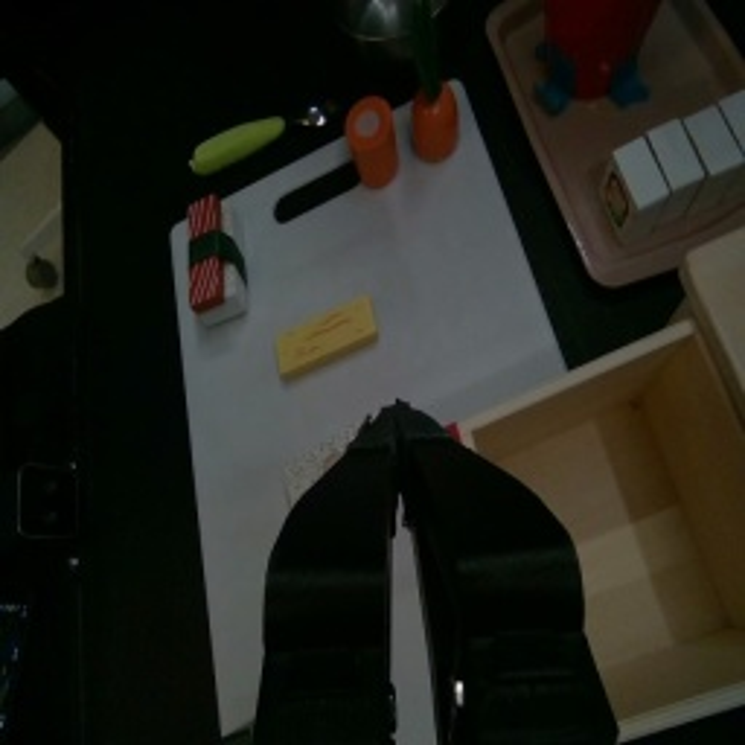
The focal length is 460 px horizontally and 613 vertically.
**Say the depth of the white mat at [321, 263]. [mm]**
370 millimetres.

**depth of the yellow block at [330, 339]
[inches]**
13.2 inches.

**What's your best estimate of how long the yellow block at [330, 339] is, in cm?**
7.7 centimetres.

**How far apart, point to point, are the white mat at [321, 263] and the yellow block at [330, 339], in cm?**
6.1 centimetres.

